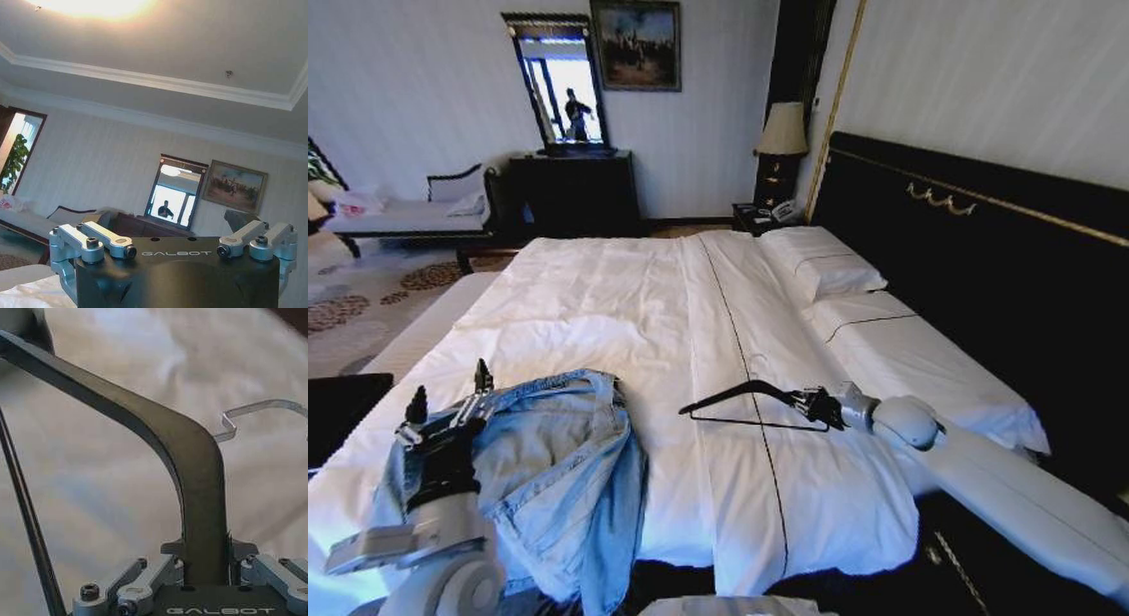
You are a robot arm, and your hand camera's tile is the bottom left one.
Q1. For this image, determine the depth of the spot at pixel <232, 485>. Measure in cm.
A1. About 49.5 cm.

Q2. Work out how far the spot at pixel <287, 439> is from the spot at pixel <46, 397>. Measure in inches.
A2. About 16.0 in.

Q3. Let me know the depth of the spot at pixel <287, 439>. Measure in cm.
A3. Its depth is about 68.1 cm.

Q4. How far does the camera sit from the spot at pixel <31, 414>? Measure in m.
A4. Somewhere near 0.540 m.

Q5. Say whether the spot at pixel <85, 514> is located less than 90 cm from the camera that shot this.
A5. Yep

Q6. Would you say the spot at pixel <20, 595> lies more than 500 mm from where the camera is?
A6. Nope

